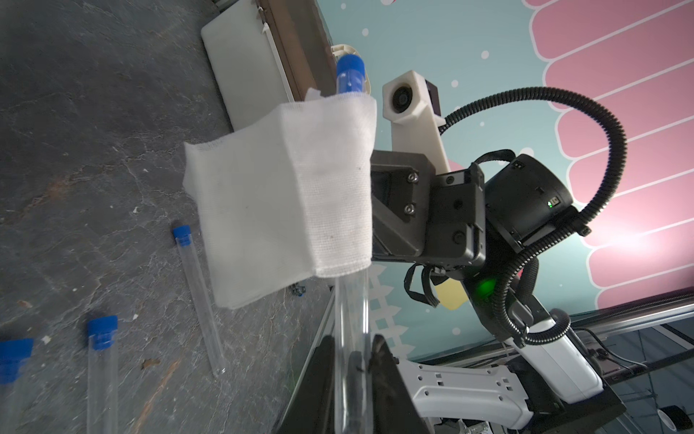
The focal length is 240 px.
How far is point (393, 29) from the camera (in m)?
0.551
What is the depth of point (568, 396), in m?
0.308
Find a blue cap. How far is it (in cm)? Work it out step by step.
Position in the image: (102, 327)
Opposite edges: (101, 317), (105, 348)
Size in the image = √((105 - 101)² + (348 - 317)²) = 31 px
Physical size ≈ 2.2 cm
Distance from the camera = focal length × physical size / size in the image = 240 × 2.2 / 31 = 17.0 cm
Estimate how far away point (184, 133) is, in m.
0.329
